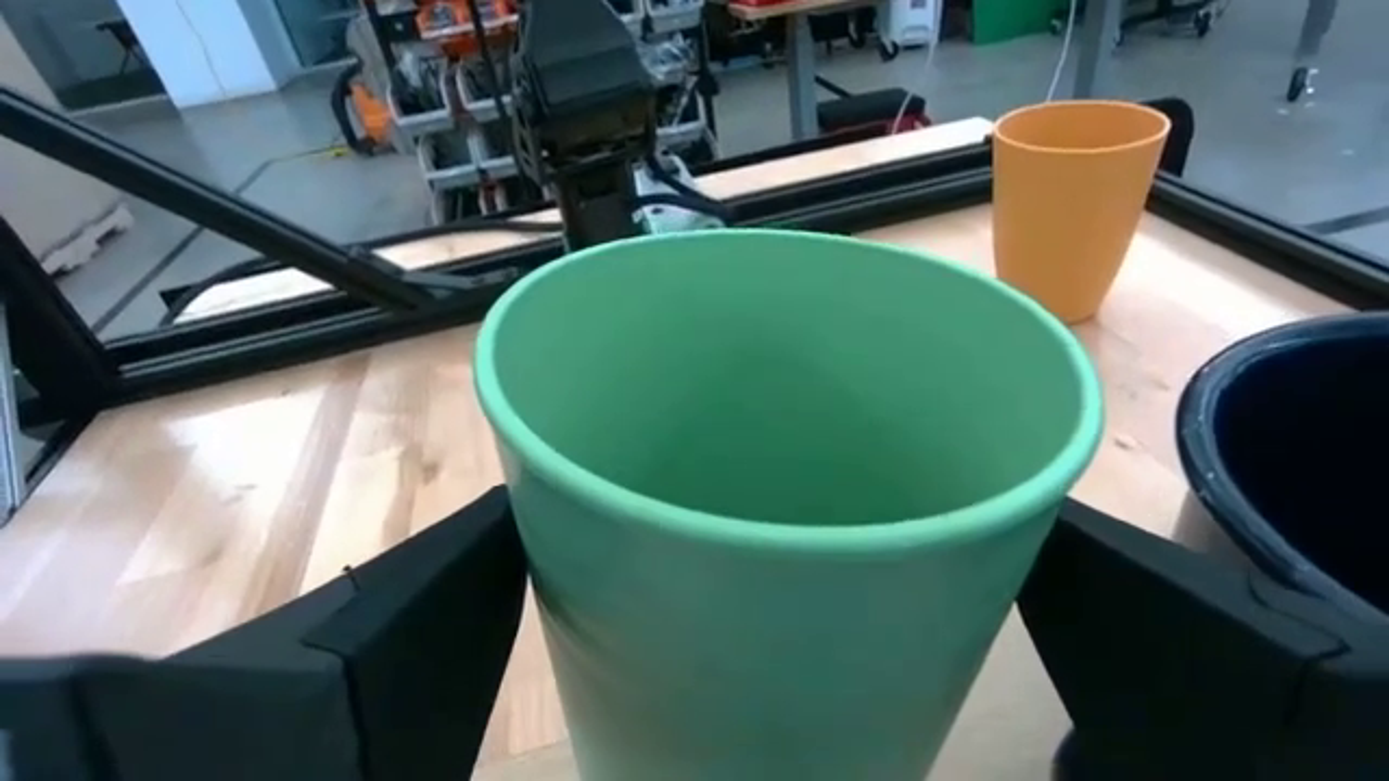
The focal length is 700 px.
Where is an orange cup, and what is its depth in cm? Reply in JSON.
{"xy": [1077, 196], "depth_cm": 33.4}
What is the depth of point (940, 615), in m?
0.068
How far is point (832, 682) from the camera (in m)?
0.070
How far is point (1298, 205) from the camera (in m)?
2.088
